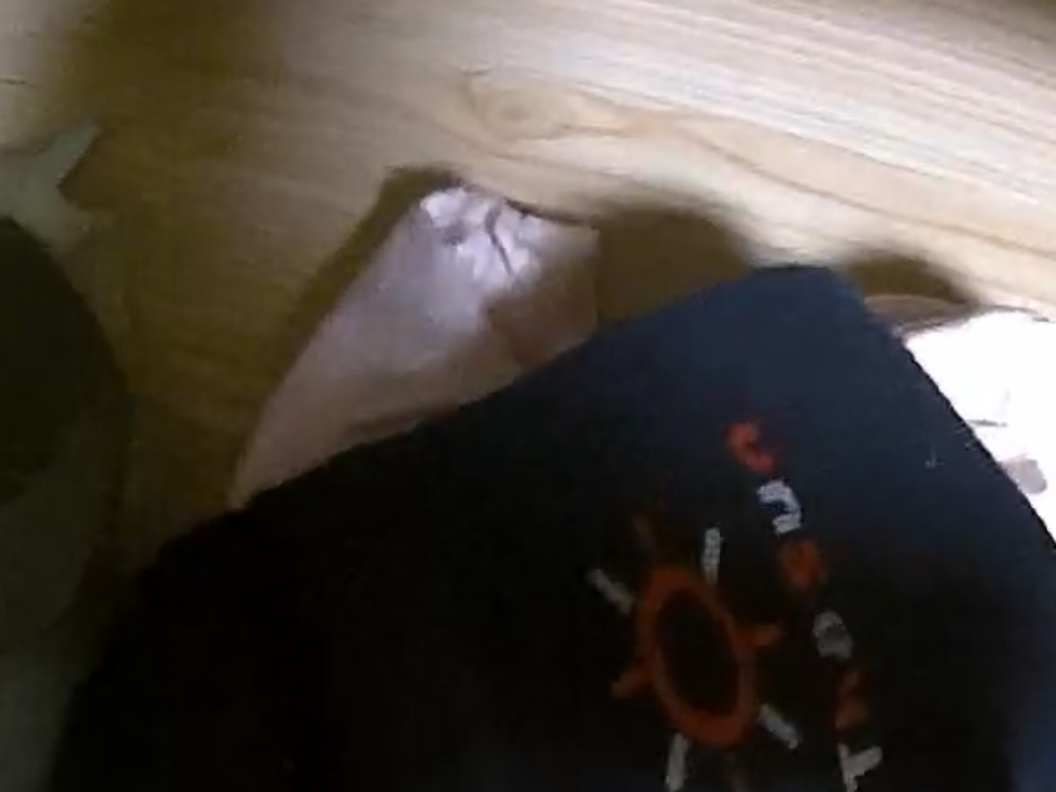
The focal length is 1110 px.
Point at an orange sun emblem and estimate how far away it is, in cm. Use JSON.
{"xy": [698, 659], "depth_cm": 11.5}
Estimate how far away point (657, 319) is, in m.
0.125
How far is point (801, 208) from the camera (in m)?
0.167
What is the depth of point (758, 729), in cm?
11.3
